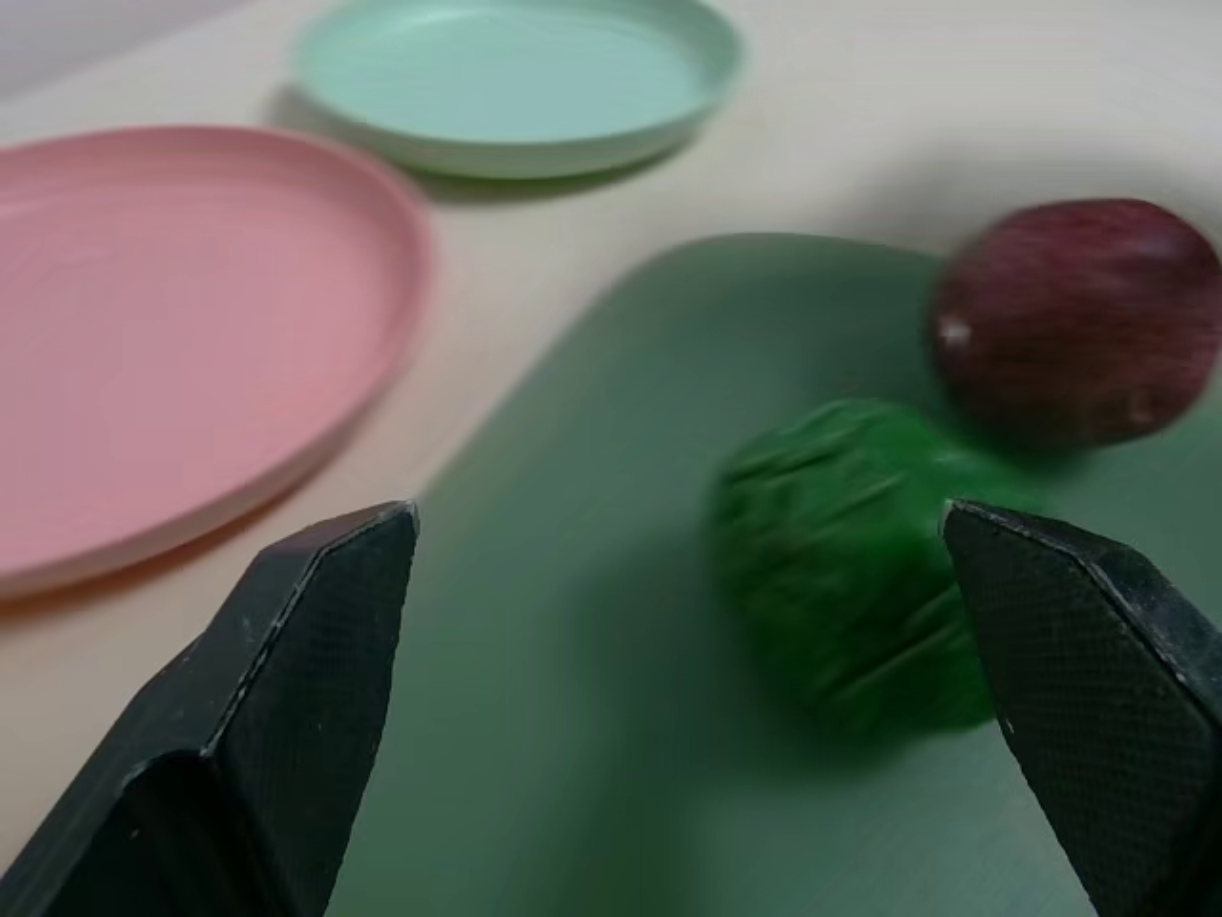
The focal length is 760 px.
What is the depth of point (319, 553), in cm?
7.4
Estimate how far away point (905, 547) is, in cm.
11.5
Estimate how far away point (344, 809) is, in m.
0.072
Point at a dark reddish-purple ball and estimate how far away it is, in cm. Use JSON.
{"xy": [1075, 323], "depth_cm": 16.3}
